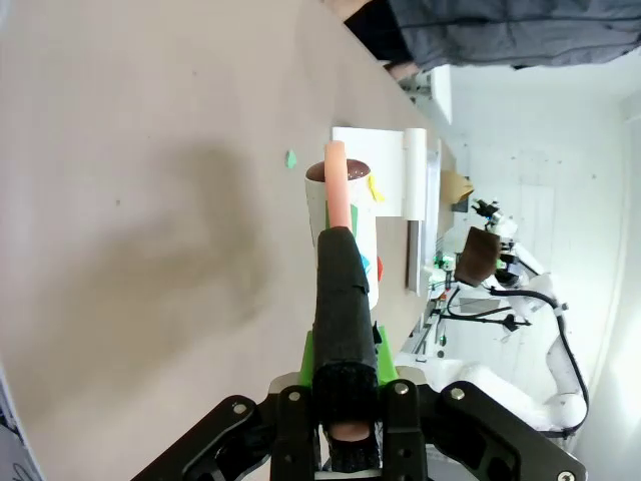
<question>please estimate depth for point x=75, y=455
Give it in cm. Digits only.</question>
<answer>13.6</answer>
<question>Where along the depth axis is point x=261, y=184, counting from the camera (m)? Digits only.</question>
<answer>0.281</answer>
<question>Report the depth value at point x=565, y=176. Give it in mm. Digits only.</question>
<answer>3594</answer>
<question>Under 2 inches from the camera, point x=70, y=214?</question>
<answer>No.</answer>
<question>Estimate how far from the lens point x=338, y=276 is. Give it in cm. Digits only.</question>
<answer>14.1</answer>
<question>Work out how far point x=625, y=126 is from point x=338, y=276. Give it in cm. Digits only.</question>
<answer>482.2</answer>
